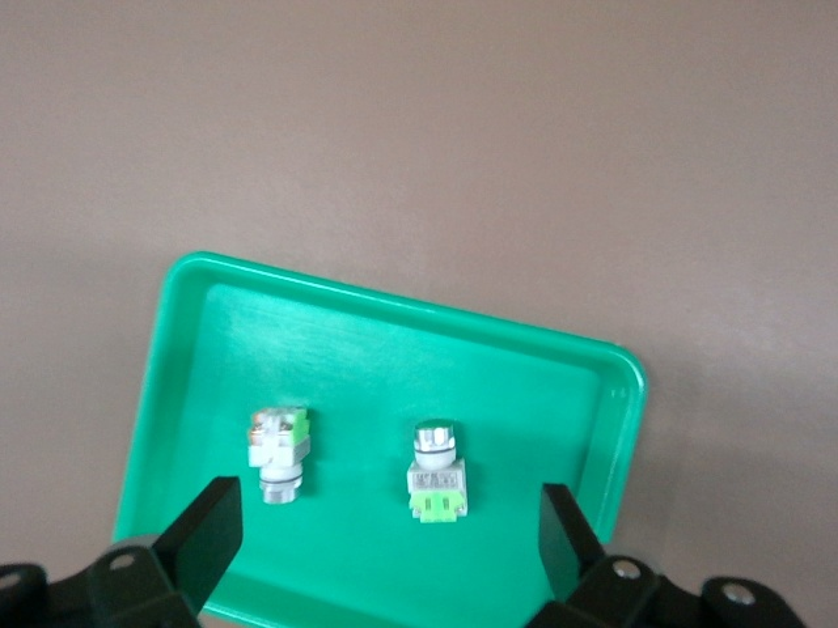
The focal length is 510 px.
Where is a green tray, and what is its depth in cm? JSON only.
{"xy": [218, 293], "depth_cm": 37.7}
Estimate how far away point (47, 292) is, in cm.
39.3
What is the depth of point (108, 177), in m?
0.39
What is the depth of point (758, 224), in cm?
33.5
